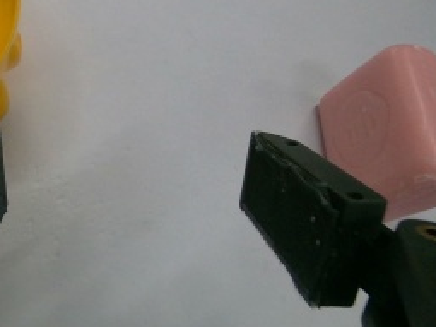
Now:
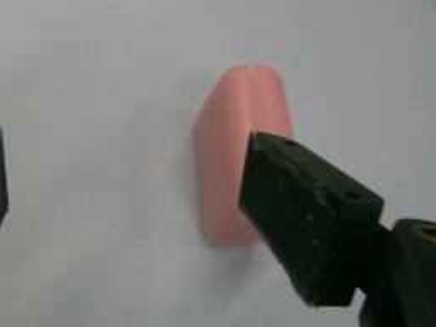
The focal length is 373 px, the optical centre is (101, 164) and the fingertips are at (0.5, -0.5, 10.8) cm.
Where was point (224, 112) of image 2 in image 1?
[388, 84]
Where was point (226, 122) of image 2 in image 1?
[391, 94]
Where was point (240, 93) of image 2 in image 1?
[406, 68]
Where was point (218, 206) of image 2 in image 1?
[369, 173]
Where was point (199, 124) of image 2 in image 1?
[327, 103]
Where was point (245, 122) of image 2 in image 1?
[416, 96]
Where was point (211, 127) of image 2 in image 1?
[360, 100]
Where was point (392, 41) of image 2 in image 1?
out of view
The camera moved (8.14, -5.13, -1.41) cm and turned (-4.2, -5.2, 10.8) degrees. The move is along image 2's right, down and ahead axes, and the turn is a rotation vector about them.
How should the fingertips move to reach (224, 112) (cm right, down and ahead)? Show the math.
Match in image 1: (388, 84)
Lens distortion: small
Corrected for the turn = (388, 84) rotated by (4.2, 5.2, -10.8) degrees = (429, -14)
Parallax in x = 429 - 224 = 205 px
Pixels from centre = 429 - 101 = 328 px
Depth = (focal length * move right - pixels from centre * move ahead) / parallax = (373 * 8.14 - 328 * (-1.41)) / 205 = (3036.22 - (-462.48)) / 205 = 3498.7 / 205 = 17.1 cm
Right of the camera = (x - centre x) * depth / focal length = (224 - 101) * 17.1 / 373 = 5.6 cm
Down from the camera = (y - centre y) * depth / focal length = (112 - 164) * 17.1 / 373 = -2.4 cm
Offset = (right, down, depth) - fingertips = (5.6, -2.4, 17.1) - (0.5, -0.5, 10.8) = (5.1, -1.9, 6.3) cm
Is that point where the fingertips would close? no
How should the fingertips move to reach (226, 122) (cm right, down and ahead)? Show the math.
Match in image 1: (391, 94)
Lens distortion: small
Corrected for the turn = (391, 94) rotated by (4.2, 5.2, -10.8) degrees = (434, -4)
Parallax in x = 434 - 226 = 208 px
Pixels from centre = 434 - 101 = 333 px
Depth = (focal length * move right - pixels from centre * move ahead) / parallax = (373 * 8.14 - 333 * (-1.41)) / 208 = (3036.22 - (-469.53)) / 208 = 3505.75 / 208 = 16.9 cm
Right of the camera = (x - centre x) * depth / focal length = (226 - 101) * 16.9 / 373 = 5.7 cm
Down from the camera = (y - centre y) * depth / focal length = (122 - 164) * 16.9 / 373 = -1.9 cm
Offset = (right, down, depth) - fingertips = (5.7, -1.9, 16.9) - (0.5, -0.5, 10.8) = (5.2, -1.4, 6.1) cm
Is that point where the fingertips would close? no
